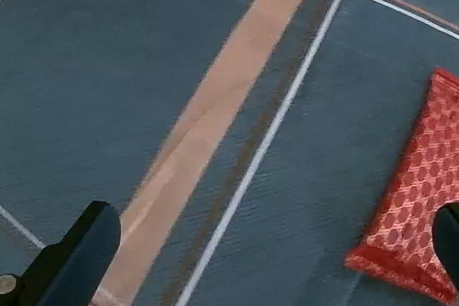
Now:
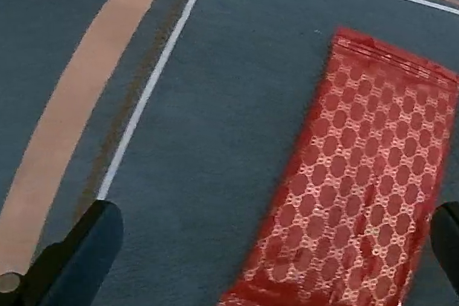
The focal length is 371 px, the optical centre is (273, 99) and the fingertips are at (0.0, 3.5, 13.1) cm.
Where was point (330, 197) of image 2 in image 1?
[428, 190]
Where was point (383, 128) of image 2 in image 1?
out of view
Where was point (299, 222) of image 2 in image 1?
[406, 205]
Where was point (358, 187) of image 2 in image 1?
[446, 186]
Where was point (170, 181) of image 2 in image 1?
[308, 165]
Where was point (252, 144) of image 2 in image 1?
[372, 144]
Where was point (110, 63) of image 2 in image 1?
[257, 63]
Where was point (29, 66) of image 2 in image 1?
[173, 52]
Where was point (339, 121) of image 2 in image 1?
[436, 138]
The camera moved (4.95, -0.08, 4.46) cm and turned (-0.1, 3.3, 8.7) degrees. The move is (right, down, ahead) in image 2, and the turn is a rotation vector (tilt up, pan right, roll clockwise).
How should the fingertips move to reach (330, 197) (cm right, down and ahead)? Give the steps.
Match in image 1: (428, 190)
Lens distortion: too large to triangulate
Depth by eye ≈ 11.8 cm
Right of the camera = (x - centre x) × depth / focal length = (330 - 273) × 11.8 / 371 = 1.8 cm
Down from the camera = (y - centre y) × depth / focal length = (197 - 99) × 11.8 / 371 = 3.1 cm
From the fingertips = (right, down, depth) - fingertips = (1.8, 3.1, 11.8) - (0.0, 3.5, 13.1) = (1.8, -0.4, -1.3) cm
If I closed now, would that point be between the fingertips? yes
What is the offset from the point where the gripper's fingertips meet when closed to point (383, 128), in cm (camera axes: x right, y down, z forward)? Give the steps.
Match in image 1: out of view, so can't triangulate
Depth by eye ≈ 13.1 cm
Right of the camera = (x - centre x) × depth / focal length = (383 - 273) × 13.1 / 371 = 3.9 cm
Down from the camera = (y - centre y) × depth / focal length = (128 - 99) × 13.1 / 371 = 1.0 cm
From the fingertips = (right, down, depth) - fingertips = (3.9, 1.0, 13.1) - (0.0, 3.5, 13.1) = (3.9, -2.5, 0.0) cm
If I closed now, would that point be between the fingertips? no
